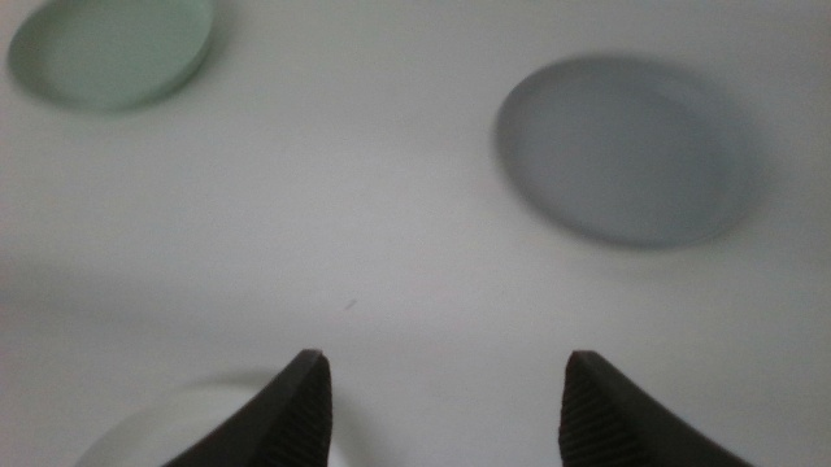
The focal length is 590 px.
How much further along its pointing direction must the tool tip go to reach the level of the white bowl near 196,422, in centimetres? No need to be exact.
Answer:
The approach depth from the fingertips to the white bowl near 196,422 is about 20 centimetres.
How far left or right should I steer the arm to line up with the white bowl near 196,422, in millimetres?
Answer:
Compared with the fingertips, the white bowl near 196,422 sits off to the side by 144 millimetres to the left.
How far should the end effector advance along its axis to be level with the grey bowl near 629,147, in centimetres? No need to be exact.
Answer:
The fingertips would draw level with the grey bowl near 629,147 after a forward move of 34 centimetres.
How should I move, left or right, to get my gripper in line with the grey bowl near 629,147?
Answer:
Horizontally, the grey bowl near 629,147 is offset from the gripper to the right.
